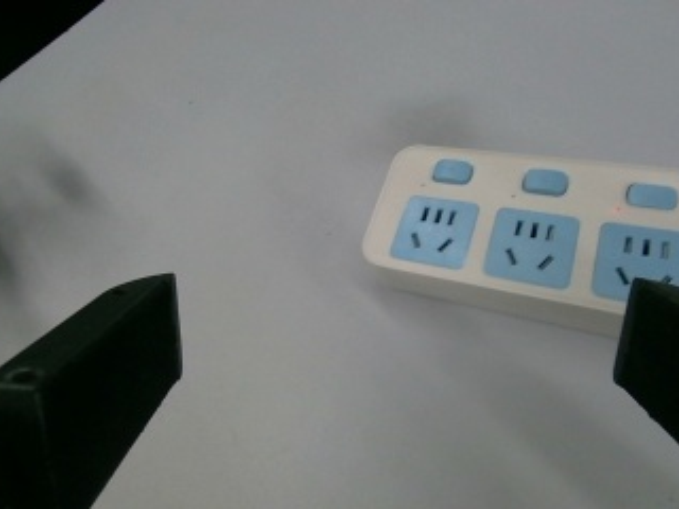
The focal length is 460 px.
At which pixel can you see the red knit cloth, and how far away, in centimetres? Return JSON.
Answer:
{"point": null, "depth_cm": null}
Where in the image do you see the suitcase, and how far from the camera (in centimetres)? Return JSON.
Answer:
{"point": null, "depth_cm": null}
